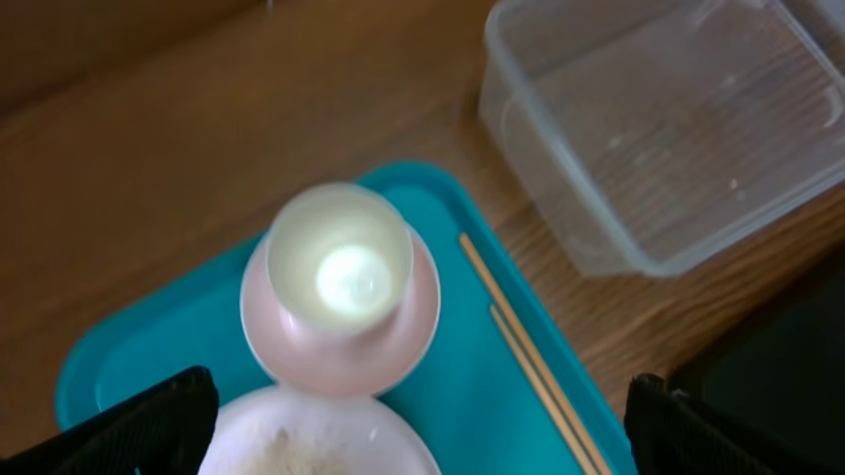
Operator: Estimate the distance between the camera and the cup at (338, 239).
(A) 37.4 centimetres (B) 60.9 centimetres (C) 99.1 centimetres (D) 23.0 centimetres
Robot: D
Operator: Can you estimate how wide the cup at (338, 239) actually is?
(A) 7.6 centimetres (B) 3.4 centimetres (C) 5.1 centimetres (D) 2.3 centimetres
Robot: A
